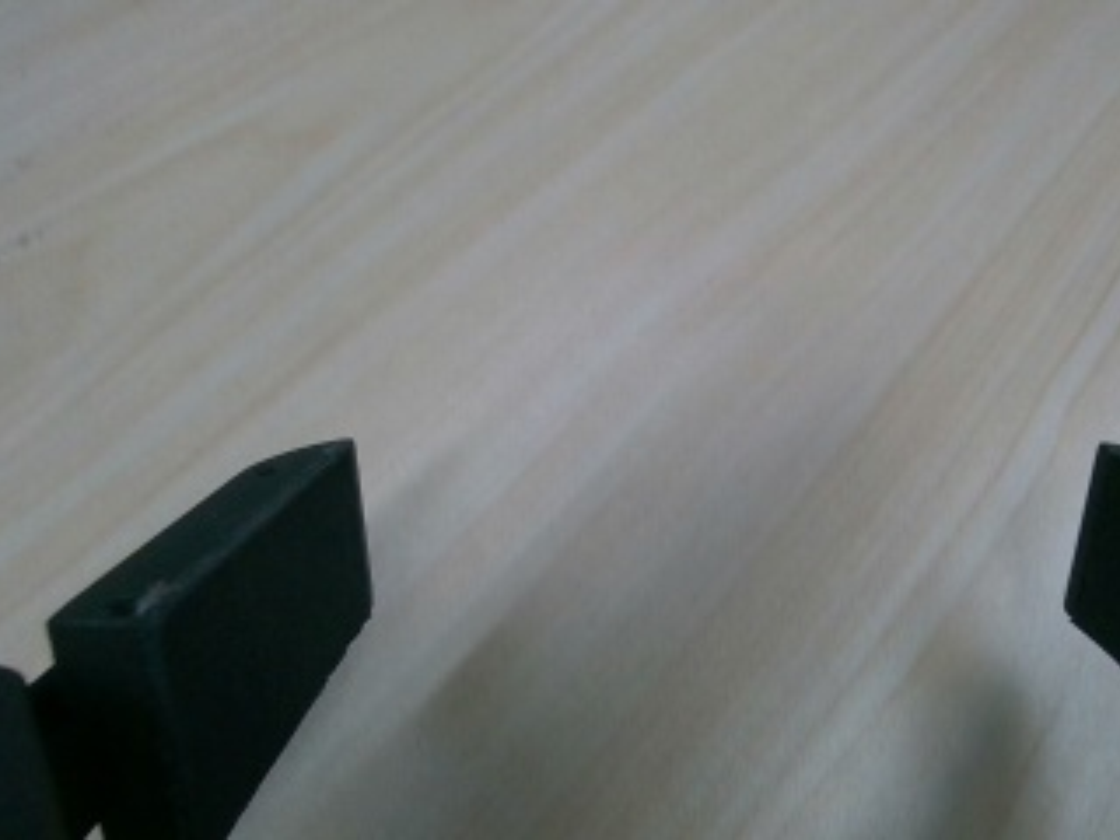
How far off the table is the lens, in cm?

Roughly 11.6 centimeters

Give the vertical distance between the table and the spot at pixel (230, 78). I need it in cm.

Roughly 0.0 centimeters

